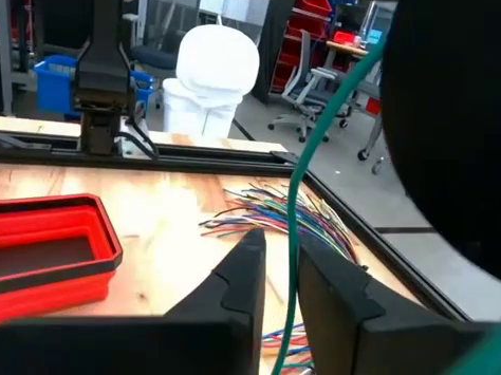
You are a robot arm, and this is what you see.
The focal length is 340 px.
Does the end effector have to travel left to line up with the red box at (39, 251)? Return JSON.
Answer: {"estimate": true}
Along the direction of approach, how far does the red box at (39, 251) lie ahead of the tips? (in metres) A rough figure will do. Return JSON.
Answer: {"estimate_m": 0.19}
